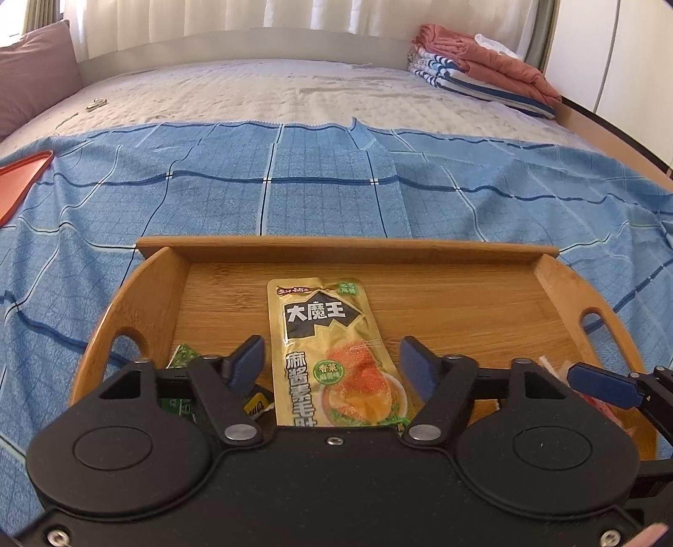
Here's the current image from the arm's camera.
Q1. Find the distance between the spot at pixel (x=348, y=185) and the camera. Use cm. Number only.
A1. 30.3

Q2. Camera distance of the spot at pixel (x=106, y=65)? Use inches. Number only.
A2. 34.8

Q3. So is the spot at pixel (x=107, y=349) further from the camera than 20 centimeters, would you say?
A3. No

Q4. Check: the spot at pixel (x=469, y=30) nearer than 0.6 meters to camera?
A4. No

